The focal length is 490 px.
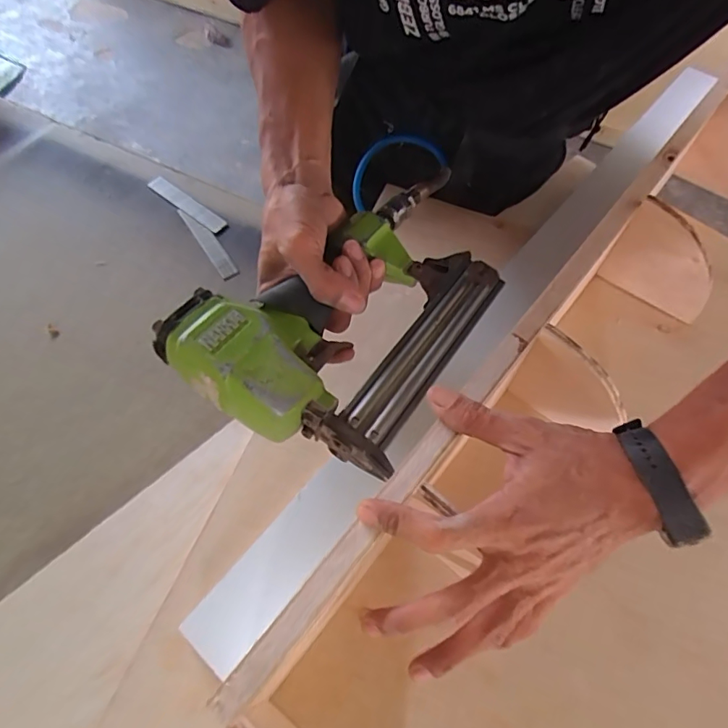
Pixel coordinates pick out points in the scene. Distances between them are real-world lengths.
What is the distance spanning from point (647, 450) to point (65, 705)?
38.7cm

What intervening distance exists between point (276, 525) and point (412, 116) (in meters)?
0.407

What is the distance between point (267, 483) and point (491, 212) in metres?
0.390

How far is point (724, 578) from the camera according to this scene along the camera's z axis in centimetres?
35.1

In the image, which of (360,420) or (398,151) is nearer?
(360,420)

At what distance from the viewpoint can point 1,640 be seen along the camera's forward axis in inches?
12.80

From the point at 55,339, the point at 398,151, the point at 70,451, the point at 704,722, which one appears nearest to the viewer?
the point at 704,722

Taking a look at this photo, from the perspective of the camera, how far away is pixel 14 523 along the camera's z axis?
0.380 metres

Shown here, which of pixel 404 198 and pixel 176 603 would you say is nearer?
pixel 176 603

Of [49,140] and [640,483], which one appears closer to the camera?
[640,483]

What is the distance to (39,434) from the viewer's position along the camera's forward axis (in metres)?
0.420

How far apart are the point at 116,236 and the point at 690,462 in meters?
0.561

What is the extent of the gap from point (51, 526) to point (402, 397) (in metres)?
0.293

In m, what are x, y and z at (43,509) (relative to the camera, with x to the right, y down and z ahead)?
(-0.254, 0.115, 0.386)

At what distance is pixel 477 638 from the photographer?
0.900ft

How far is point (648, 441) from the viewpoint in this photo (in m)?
0.267

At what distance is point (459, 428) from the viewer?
30.7cm

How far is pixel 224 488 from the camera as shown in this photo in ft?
1.239

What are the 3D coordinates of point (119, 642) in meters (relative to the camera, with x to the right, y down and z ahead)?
(-0.165, 0.187, 0.328)

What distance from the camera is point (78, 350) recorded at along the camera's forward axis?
46.6cm

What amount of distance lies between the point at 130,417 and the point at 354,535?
0.261 meters

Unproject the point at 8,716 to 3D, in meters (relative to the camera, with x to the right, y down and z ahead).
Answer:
(-0.226, 0.224, 0.310)

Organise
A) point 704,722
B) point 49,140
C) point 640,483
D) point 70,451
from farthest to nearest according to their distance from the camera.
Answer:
point 49,140
point 70,451
point 704,722
point 640,483
